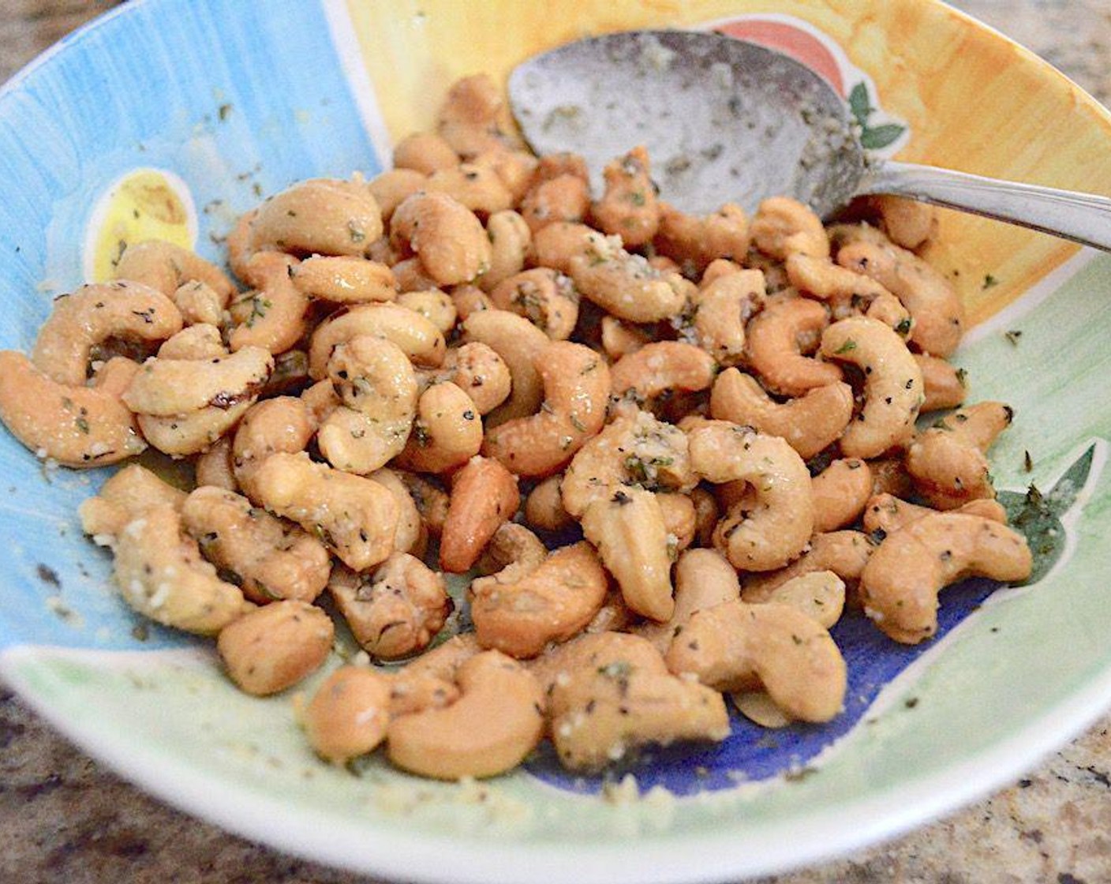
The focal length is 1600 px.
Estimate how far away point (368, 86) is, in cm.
33.7
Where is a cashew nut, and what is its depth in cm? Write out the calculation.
Pixel: (626, 704)
Opposite edges: (549, 704), (724, 704)
Size in the image = 724 - 549 = 175 px
Real size ≈ 2.6 cm
Depth = focal length * real size / size in the image = 1600 * 2.6 / 175 = 23.8 cm
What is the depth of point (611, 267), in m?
0.30
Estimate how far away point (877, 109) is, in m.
0.33
